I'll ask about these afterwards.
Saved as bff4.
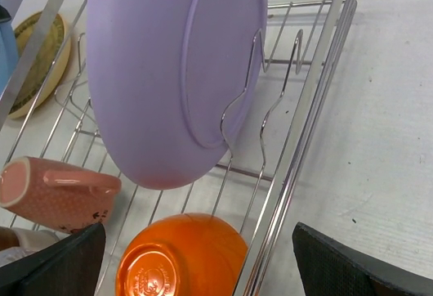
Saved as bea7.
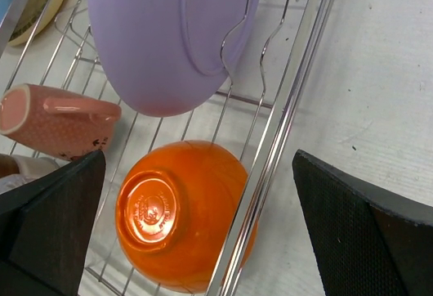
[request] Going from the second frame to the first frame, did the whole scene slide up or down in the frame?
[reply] down
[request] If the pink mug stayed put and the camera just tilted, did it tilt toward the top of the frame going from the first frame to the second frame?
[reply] no
